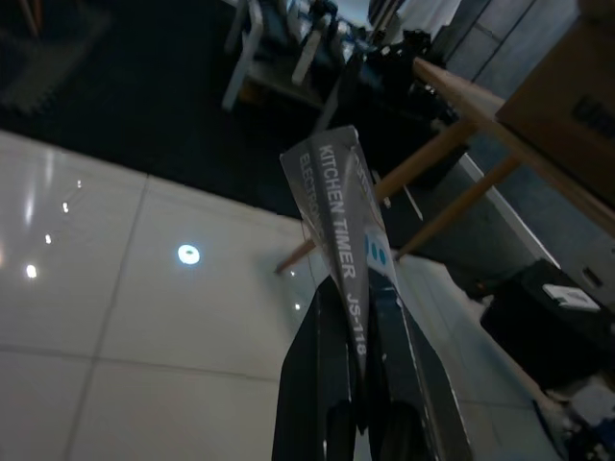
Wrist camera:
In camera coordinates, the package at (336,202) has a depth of 0.09 m.
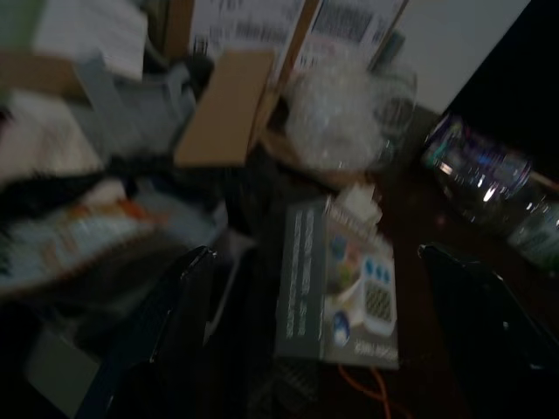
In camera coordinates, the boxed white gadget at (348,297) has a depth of 0.16 m.
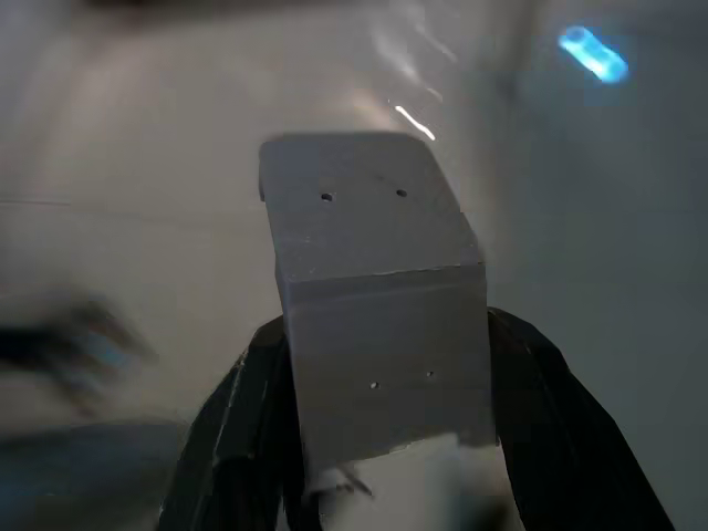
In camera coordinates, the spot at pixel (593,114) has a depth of 0.87 m.
